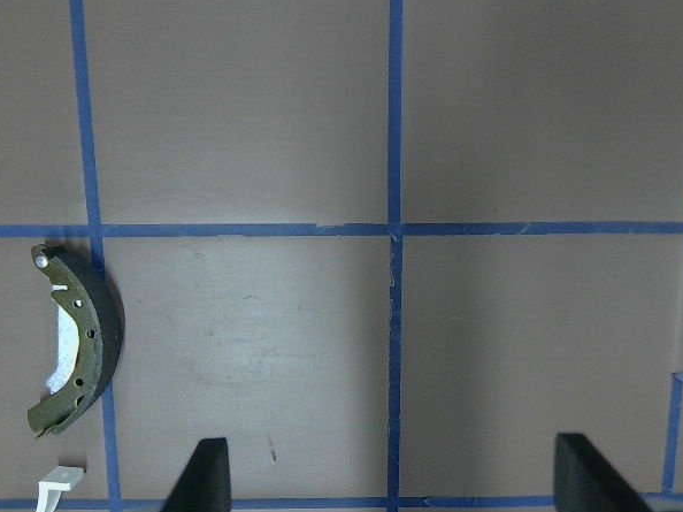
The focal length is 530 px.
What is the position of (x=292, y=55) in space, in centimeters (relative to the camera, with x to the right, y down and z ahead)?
(-3.7, -15.2, 40.6)

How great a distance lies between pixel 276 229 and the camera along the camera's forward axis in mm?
427

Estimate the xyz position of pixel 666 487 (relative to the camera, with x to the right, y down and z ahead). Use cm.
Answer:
(28.4, 20.3, 46.2)

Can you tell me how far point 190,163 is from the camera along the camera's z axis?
0.419 m

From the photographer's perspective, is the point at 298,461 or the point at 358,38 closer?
the point at 358,38

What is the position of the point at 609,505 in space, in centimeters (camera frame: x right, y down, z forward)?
(5.7, 5.3, 11.3)

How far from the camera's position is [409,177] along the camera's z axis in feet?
1.379

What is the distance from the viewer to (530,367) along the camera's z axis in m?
0.445

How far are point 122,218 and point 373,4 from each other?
25.5cm

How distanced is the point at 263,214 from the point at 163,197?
80 millimetres

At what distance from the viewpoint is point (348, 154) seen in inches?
16.44

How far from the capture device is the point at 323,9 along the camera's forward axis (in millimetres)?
400

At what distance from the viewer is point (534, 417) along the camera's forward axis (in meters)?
0.452

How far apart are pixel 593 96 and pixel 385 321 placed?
240 millimetres

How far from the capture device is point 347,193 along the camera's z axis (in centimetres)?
42.2

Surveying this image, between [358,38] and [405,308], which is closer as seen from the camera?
[358,38]

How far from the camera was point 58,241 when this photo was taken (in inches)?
16.88

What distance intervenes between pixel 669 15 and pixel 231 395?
45.7 centimetres

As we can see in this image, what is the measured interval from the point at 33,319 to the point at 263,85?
0.267 meters

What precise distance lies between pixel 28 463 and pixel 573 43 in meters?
0.564
